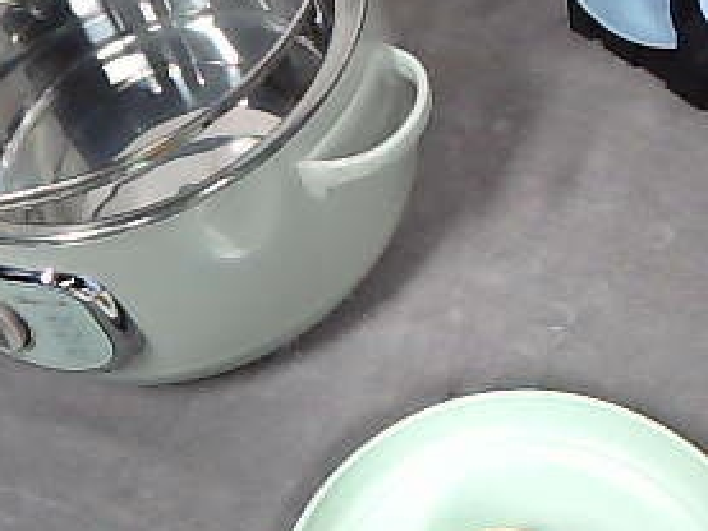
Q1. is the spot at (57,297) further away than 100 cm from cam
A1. no

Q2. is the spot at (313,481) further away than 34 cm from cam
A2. yes

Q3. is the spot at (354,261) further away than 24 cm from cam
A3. yes

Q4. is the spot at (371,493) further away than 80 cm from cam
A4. no

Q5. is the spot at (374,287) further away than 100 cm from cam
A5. no

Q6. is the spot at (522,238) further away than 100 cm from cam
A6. no

